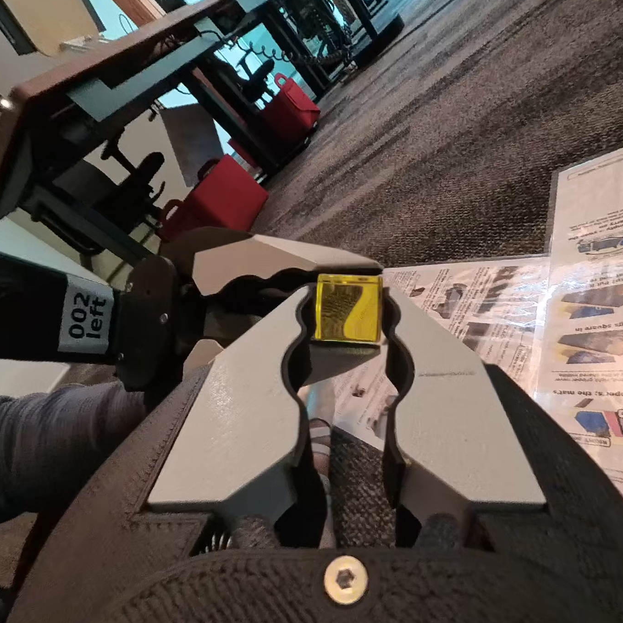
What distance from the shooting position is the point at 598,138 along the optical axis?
466 mm

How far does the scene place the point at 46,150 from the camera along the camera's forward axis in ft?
4.014

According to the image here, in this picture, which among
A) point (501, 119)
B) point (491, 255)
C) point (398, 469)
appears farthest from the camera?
point (501, 119)

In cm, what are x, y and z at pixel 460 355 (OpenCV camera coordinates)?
(4.0, 1.2, 9.4)

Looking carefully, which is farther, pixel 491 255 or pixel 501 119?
pixel 501 119

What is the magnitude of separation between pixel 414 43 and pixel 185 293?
2.076 m

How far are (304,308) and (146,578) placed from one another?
0.269 ft

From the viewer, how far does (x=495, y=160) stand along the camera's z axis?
615 millimetres

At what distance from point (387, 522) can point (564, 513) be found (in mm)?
343

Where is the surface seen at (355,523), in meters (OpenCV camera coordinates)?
(0.048, 0.223, 0.375)

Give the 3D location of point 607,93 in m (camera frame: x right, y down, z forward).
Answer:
(0.434, -0.317, 0.508)

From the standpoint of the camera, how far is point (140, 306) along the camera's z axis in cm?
21.6

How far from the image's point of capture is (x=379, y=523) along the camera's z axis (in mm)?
354

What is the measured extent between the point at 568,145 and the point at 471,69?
0.632 meters

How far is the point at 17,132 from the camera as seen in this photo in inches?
42.11

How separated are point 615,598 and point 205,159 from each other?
104.53 inches

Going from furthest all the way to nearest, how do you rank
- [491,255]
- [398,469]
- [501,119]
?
[501,119], [491,255], [398,469]

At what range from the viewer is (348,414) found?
1.597ft

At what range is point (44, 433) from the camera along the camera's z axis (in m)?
0.331

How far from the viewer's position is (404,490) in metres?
0.070

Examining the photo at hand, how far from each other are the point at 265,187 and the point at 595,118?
5.837 feet
